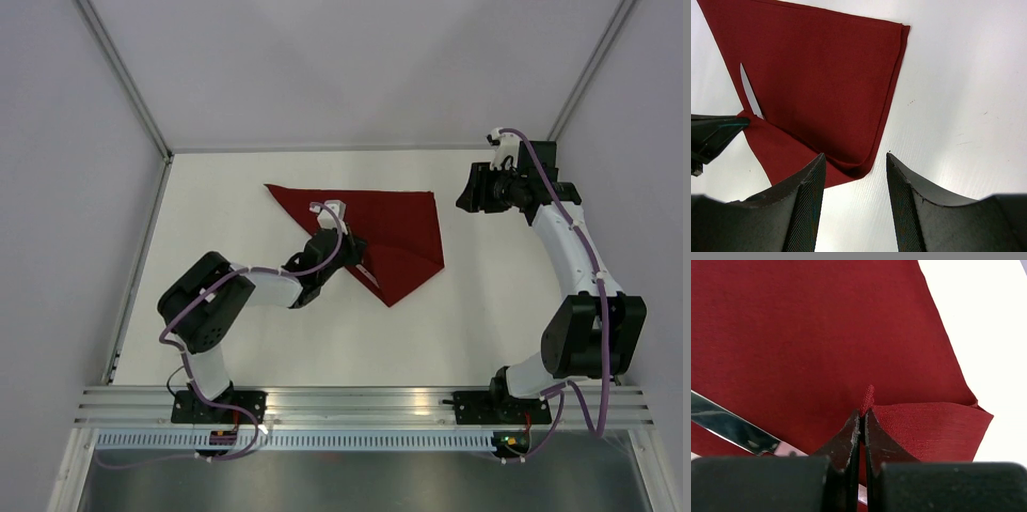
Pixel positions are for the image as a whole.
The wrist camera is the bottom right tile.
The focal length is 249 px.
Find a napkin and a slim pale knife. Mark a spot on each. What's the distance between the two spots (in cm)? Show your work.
Napkin: at (784, 313), depth ≈ 22.6 cm
Slim pale knife: at (715, 417), depth ≈ 17.5 cm
Difference in the image plane ≈ 9.4 cm
Depth difference = 22.6 - 17.5 = 5.1 cm
Total distance = √(difference in the image plane² + depth difference²) = √(9.4² + 5.1²) = 10.7 cm
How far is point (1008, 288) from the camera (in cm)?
46.4
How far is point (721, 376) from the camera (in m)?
0.185
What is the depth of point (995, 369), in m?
0.362
